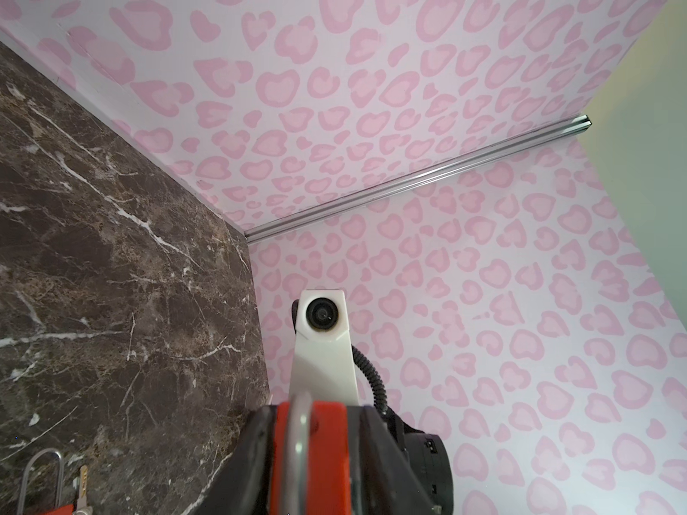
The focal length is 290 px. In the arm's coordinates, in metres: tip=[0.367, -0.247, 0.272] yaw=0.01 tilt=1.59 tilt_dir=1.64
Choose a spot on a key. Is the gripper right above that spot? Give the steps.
Key: pixel (82, 480)
Spot straight below the gripper: (310, 423)
Error right in the picture ≈ 0.115 m (measured parallel to the ground, though from here the point appears left of the landing spot)
Error up in the picture ≈ 0.101 m (measured parallel to the ground, though from here the point appears below the landing spot)
Picture right, in the arm's axes = (cos(yaw), sin(yaw)) = (cos(0.01), sin(0.01)) = (1.000, 0.010)
Picture up, in the arm's axes = (-sin(yaw), cos(yaw)) = (-0.010, 1.000)
Move = error right × picture right + error up × picture up = 0.115 × (1.000, 0.010) + 0.101 × (-0.010, 1.000) = (0.114, 0.102) m
New position = tip + move = (0.367, -0.247) + (0.114, 0.102) = (0.481, -0.145) m
Length of the move = √(0.114² + 0.102²) = 0.153 m
Lined up (within 0.02 m)? 0.153 ≥ 0.02, so no
